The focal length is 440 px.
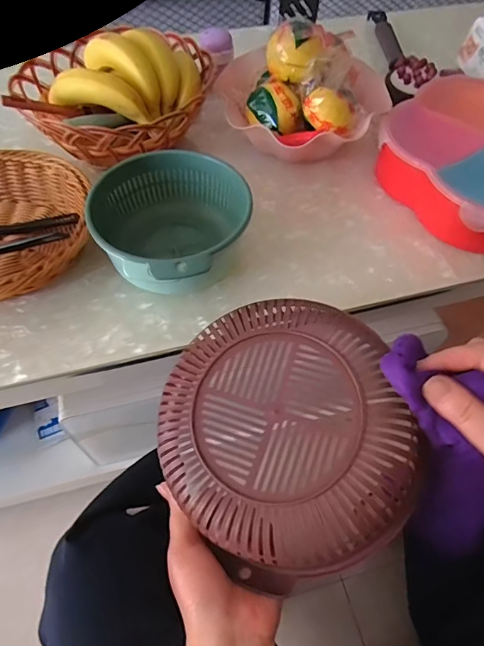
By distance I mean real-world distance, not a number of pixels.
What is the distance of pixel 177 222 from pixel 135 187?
0.062 meters

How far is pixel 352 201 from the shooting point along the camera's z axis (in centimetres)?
56.1

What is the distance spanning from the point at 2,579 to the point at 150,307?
60.3cm

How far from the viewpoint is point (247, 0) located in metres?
1.423

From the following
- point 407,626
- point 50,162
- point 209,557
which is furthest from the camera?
point 407,626

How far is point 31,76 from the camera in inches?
21.95

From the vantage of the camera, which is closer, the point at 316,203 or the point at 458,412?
the point at 458,412

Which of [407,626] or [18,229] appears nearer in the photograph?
[18,229]

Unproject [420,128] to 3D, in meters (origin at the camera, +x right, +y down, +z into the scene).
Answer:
(0.234, -0.254, 0.569)

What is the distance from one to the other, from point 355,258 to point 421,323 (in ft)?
0.648

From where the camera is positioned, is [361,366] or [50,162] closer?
[361,366]

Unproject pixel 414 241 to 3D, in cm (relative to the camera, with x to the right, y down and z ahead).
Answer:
(20.5, -9.6, 51.6)

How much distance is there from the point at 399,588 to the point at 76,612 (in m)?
0.563

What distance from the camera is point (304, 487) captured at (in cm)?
26.8

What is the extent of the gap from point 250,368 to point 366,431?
0.289ft

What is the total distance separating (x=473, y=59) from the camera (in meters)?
0.699

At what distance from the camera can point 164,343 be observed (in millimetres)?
435

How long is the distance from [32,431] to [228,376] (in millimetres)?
556

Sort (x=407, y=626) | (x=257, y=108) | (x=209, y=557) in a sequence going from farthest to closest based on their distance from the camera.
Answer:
(x=407, y=626) > (x=257, y=108) > (x=209, y=557)

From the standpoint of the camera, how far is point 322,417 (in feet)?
0.932

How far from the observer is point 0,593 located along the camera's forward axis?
2.355 feet

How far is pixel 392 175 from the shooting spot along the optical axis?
547 mm

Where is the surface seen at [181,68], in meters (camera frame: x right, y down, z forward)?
(-0.073, -0.307, 0.524)
